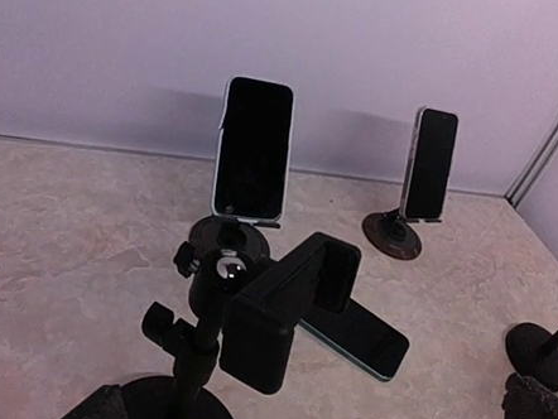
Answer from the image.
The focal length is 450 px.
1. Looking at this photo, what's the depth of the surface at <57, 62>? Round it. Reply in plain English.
50 cm.
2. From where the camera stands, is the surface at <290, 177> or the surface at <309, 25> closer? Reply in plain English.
The surface at <309, 25> is nearer.
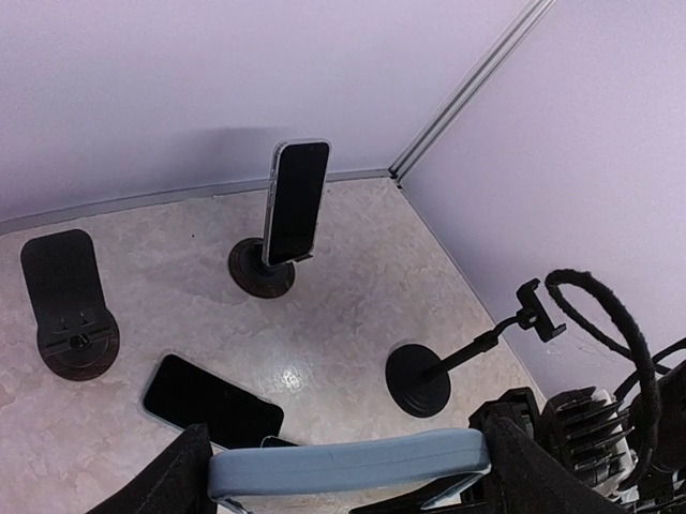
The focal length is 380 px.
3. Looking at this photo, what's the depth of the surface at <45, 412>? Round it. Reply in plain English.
26 cm.
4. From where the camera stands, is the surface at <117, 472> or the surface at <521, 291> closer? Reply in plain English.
The surface at <117, 472> is nearer.
